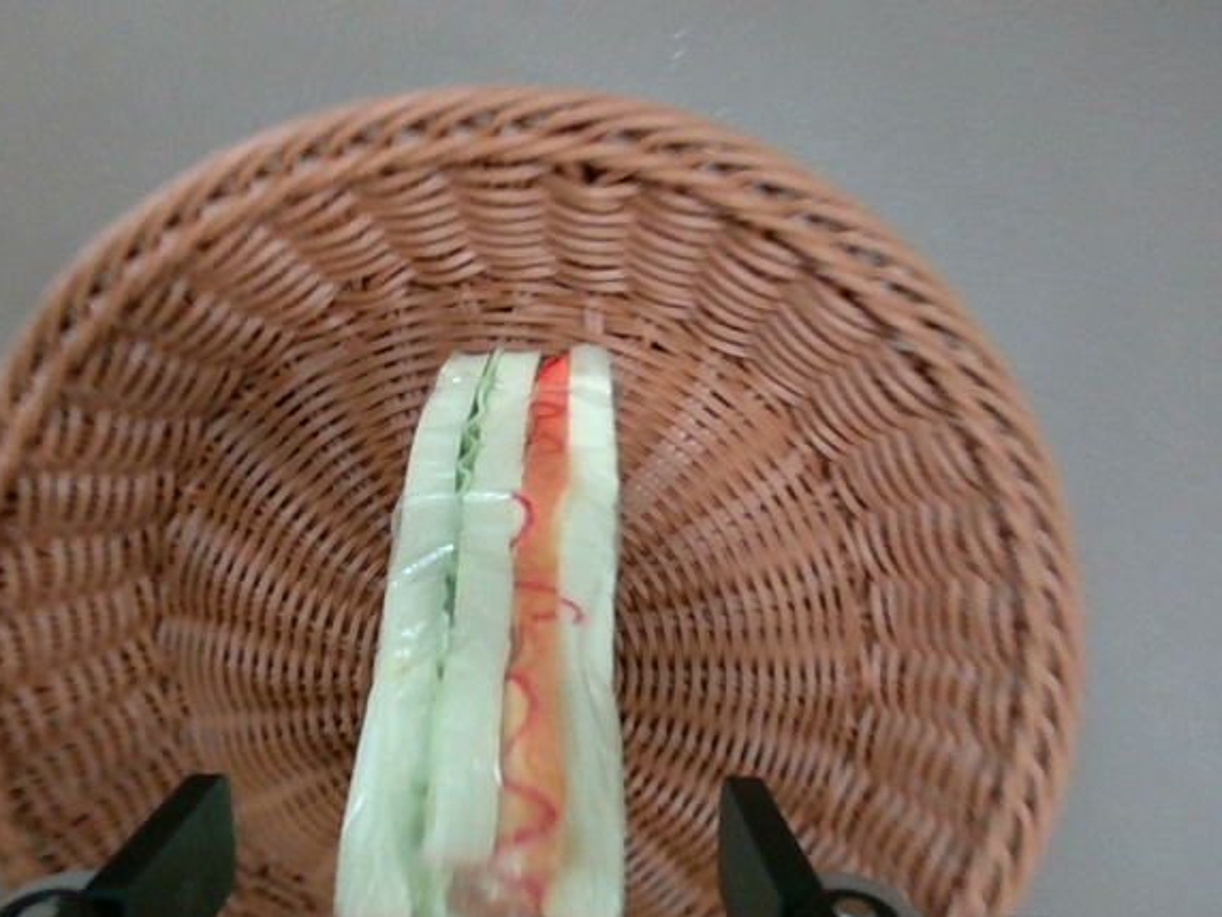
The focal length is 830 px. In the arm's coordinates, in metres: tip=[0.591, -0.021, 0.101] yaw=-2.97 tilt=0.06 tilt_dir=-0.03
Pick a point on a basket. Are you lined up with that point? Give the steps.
Basket: at (849, 608)
Going straight down, the gripper lands at: (482, 789)
Error right in the image ≈ 0.098 m
Error up in the image ≈ 0.014 m
Image right, in the arm's axes = (cos(yaw), sin(yaw)) = (cos(-2.97), sin(-2.97)) = (-0.985, -0.171)
Image up, in the arm's axes = (-sin(yaw), cos(yaw)) = (0.171, -0.985)
Move = error right * image right + error up * image up = 0.098 * (-0.985, -0.171) + 0.014 * (0.171, -0.985) = (-0.094, -0.031) m
New position = tip + move = (0.591, -0.021) + (-0.094, -0.031) = (0.497, -0.052) m
Distance to move = sqrt((-0.094)^2 + (-0.031)^2) = 0.099 m
Lined up (within 0.02 m)? 0.099 >= 0.02, so no
